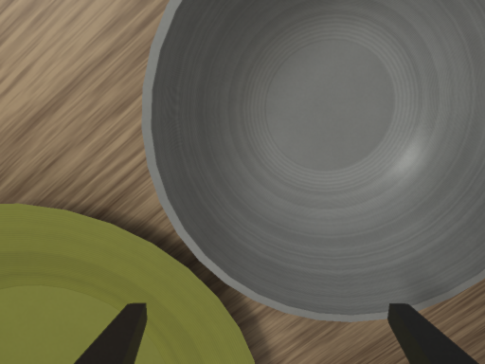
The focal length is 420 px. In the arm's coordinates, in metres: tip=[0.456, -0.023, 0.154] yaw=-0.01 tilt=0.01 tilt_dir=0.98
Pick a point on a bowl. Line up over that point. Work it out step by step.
Bowl: pixel (323, 148)
Where the gripper would land: (255, 223)
Gap right in the picture ≈ 0.032 m
Gap up in the picture ≈ 0.029 m
Picture right, in the arm's axes = (cos(yaw), sin(yaw)) = (cos(-0.01), sin(-0.01)) = (1.000, -0.010)
Picture up, in the arm's axes = (-sin(yaw), cos(yaw)) = (0.010, 1.000)
Move = gap right * picture right + gap up * picture up = 0.032 * (1.000, -0.010) + 0.029 * (0.010, 1.000) = (0.032, 0.029) m
Goal = tip + move = (0.456, -0.023) + (0.032, 0.029) = (0.488, 0.006) m
Distance to move = sqrt(0.032^2 + 0.029^2) = 0.043 m
Lined up before moving (within 0.02 m)? 0.043 >= 0.02, so no
